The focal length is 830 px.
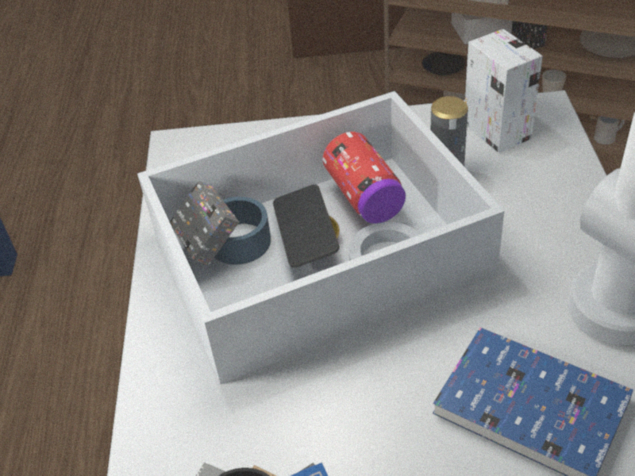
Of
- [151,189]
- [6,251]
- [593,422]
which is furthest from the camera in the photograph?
[6,251]

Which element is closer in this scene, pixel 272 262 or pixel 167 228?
pixel 167 228

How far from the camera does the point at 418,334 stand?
1.072m

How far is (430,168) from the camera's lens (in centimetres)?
119.4

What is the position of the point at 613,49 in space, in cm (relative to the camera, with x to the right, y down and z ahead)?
(93.1, -59.2, 261.8)

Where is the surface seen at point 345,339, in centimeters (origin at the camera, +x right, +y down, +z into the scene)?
(3.6, 13.1, 107.5)

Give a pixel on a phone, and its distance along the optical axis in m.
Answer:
(305, 226), 1.175 m

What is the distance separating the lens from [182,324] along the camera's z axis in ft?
3.654

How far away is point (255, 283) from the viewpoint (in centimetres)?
115.3

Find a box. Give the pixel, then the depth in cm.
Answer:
(203, 223), 112.8 cm

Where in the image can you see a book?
(533, 404)

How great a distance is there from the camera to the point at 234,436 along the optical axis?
98.3 centimetres

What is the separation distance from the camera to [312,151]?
4.091 feet

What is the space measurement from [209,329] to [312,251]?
0.223m

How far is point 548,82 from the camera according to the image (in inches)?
104.23

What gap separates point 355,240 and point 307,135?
0.179 metres

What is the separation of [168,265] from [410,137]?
0.397 m

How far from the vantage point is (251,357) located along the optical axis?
103.0 centimetres

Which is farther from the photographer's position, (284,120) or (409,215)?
(284,120)

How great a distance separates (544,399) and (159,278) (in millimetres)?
545
